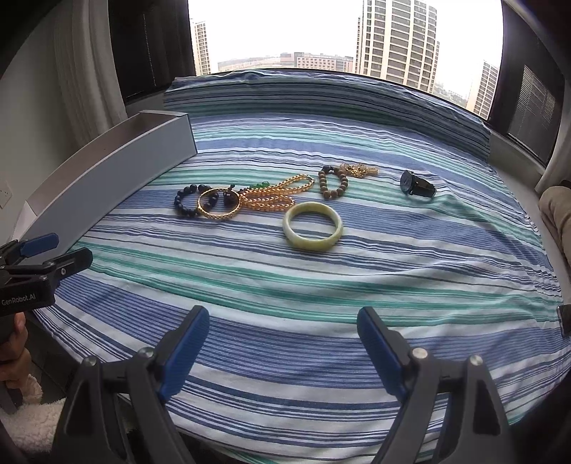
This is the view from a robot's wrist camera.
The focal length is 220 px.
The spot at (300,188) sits 33.6 cm from the camera.
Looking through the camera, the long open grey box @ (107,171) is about 29.0 cm away.
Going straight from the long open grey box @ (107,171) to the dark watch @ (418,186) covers 55.3 cm.
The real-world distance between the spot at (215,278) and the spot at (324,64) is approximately 81.8 cm.
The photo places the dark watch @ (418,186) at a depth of 31.4 cm.
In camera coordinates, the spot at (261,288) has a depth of 23.4 cm.
